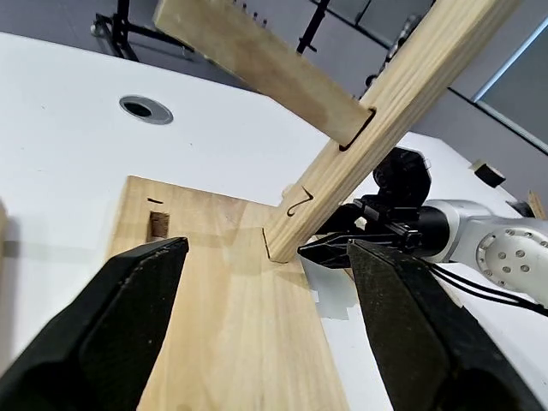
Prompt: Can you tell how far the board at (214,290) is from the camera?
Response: 16.8 cm

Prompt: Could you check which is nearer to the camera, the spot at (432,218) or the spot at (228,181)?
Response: The spot at (432,218)

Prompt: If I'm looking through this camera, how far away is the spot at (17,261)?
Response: 15.0 cm

